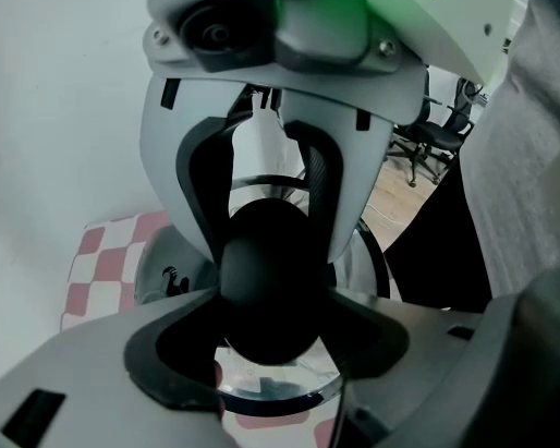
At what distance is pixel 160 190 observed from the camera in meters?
0.081

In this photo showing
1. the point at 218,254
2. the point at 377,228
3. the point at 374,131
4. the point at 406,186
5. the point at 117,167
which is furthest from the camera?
the point at 406,186

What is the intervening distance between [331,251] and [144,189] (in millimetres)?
462

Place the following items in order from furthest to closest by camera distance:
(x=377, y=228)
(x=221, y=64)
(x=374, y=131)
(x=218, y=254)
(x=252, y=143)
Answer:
1. (x=377, y=228)
2. (x=252, y=143)
3. (x=218, y=254)
4. (x=374, y=131)
5. (x=221, y=64)

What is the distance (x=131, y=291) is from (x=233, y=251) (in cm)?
24.1

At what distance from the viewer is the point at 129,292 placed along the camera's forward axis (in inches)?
7.40

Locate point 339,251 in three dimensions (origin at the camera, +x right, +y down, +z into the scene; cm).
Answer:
(4.2, 1.9, 11.3)

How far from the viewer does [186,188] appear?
0.080 meters

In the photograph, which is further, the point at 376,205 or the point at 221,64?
the point at 376,205

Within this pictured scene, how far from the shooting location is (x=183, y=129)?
6.0 cm

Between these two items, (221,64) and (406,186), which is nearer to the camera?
(221,64)

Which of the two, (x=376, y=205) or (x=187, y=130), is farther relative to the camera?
(x=376, y=205)

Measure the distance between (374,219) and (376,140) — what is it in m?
1.227

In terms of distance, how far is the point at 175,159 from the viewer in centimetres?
6.9

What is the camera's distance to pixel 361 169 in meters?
0.077

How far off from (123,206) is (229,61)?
17.94 inches

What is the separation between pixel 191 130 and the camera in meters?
0.060

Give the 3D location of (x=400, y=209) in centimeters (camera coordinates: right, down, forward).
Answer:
(96.1, -9.5, 116.2)

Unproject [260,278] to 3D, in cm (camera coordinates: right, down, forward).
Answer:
(-1.0, 2.8, 8.4)

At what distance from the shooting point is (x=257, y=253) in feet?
0.289

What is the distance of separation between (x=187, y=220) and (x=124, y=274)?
0.782 ft

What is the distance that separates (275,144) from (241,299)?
30.24 inches

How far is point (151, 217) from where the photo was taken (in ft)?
0.846
